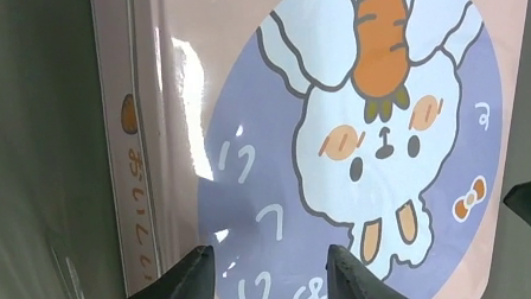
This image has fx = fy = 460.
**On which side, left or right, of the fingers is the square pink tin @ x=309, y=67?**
Right

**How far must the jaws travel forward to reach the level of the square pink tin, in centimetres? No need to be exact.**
5 cm

